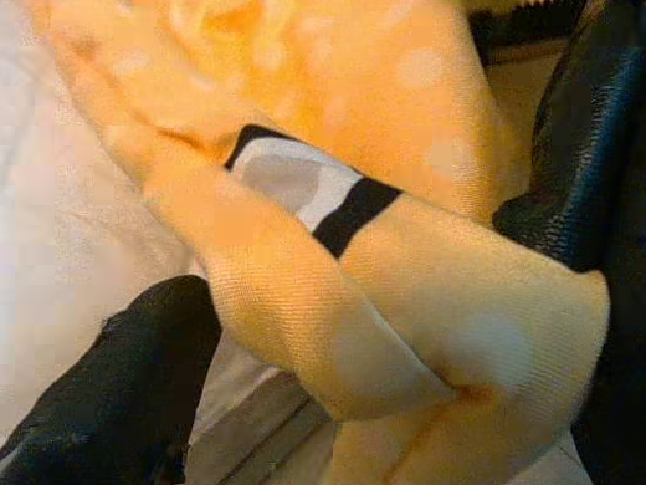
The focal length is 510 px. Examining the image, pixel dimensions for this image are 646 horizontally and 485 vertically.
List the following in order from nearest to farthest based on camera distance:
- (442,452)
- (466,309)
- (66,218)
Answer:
(466,309)
(442,452)
(66,218)

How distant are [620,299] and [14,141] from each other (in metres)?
0.28

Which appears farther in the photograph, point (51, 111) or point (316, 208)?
point (51, 111)

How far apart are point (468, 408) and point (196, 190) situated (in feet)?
0.16

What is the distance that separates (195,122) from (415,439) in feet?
0.21

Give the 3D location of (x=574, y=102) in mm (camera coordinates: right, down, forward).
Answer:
(36, -20, 71)

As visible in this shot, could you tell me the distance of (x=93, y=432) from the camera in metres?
0.06

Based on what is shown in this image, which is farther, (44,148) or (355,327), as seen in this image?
(44,148)

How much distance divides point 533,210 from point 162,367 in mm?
55

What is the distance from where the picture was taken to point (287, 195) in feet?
0.23

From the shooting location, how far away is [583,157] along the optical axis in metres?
0.07

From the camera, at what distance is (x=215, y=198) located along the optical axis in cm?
7.3

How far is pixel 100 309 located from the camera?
243 millimetres

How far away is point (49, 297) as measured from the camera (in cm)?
23.7

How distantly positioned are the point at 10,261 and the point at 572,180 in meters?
0.25

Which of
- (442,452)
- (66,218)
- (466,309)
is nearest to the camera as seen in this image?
(466,309)

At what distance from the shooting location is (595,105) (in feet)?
0.22

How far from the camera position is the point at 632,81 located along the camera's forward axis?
0.226 ft

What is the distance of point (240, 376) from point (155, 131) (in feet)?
0.78

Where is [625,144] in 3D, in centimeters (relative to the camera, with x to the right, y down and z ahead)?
(4.1, -1.3, 6.7)

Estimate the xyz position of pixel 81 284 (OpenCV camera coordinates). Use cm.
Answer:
(-11.4, 2.0, 24.2)

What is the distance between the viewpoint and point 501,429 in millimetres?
61

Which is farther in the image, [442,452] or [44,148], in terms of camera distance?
[44,148]
